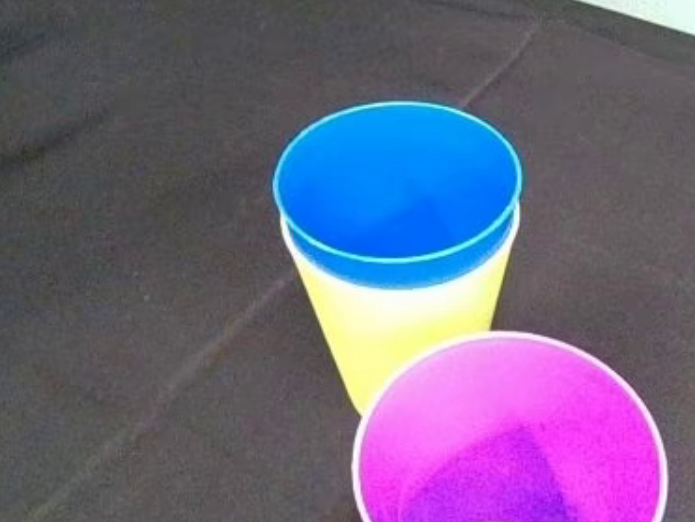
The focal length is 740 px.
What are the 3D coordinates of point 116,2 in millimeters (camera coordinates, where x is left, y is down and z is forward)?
(136, -154, 473)

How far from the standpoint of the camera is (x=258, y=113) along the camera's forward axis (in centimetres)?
38.1

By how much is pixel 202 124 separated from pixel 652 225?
0.220 metres

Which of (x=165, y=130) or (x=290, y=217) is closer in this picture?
(x=290, y=217)

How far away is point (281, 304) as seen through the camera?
290 millimetres

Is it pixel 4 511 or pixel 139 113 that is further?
pixel 139 113

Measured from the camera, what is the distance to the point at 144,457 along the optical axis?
9.78 inches

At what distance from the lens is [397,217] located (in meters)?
0.234

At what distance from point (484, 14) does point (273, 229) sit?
0.671ft

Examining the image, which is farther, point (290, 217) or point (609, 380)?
point (290, 217)

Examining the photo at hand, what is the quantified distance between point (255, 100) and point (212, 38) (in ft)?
0.231

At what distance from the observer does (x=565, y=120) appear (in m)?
0.356

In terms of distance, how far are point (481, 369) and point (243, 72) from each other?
280 millimetres

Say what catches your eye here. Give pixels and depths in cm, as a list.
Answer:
- blue cup (400, 195): 22.9 cm
- purple cup (510, 483): 19.7 cm

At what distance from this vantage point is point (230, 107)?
38.6 centimetres

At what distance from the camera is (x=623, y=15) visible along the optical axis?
41.9 centimetres

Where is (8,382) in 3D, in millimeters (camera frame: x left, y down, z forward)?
(119, 44, 277)

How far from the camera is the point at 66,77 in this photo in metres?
0.418
